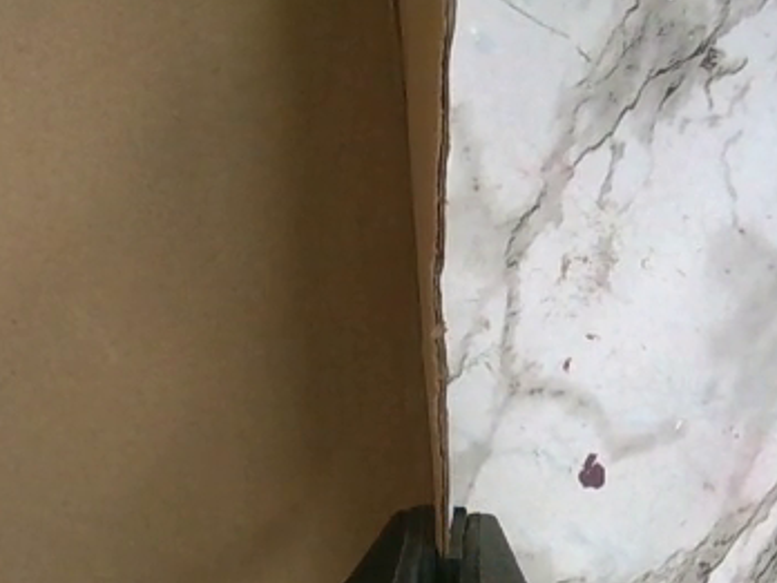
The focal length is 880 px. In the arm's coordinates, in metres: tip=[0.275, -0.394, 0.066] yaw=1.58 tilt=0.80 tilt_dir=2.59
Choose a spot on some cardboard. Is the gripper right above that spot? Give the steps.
Cardboard: at (101, 360)
Going straight down, the gripper lands at: (371, 481)
Error right in the image ≈ -0.049 m
Error up in the image ≈ 0.028 m
Image right, in the arm's axes = (cos(yaw), sin(yaw)) = (cos(1.58), sin(1.58)) = (-0.009, 1.000)
Image up, in the arm's axes = (-sin(yaw), cos(yaw)) = (-1.000, -0.009)
Move = error right · image right + error up · image up = -0.049 · (-0.009, 1.000) + 0.028 · (-1.000, -0.009) = (-0.028, -0.049) m
New position = tip + move = (0.275, -0.394) + (-0.028, -0.049) = (0.247, -0.443) m
Distance to move = √((-0.028)² + (-0.049)²) = 0.056 m
Lined up (within 0.02 m)? 0.056 ≥ 0.02, so no
